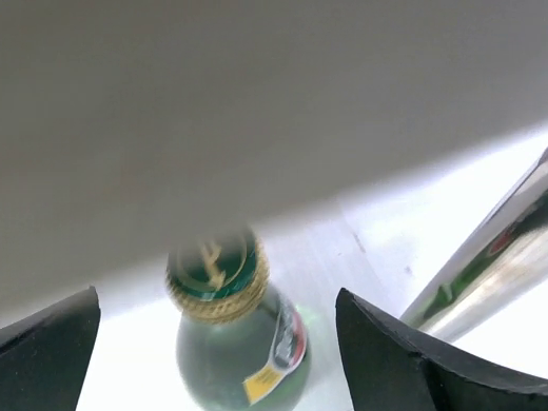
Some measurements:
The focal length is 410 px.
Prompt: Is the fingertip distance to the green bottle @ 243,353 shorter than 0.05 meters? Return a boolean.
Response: true

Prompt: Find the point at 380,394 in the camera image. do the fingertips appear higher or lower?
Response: higher

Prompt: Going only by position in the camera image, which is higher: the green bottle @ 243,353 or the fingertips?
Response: the fingertips

